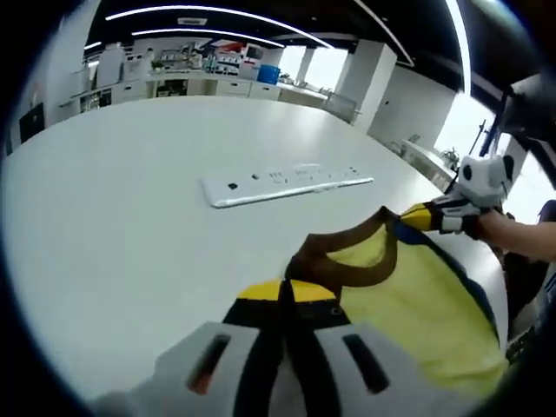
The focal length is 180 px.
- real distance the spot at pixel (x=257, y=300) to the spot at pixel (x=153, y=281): 78 millimetres
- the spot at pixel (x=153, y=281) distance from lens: 96 millimetres
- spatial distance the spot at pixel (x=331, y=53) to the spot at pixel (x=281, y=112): 5847 millimetres
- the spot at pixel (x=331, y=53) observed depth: 4157 millimetres
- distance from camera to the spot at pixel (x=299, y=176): 255 millimetres
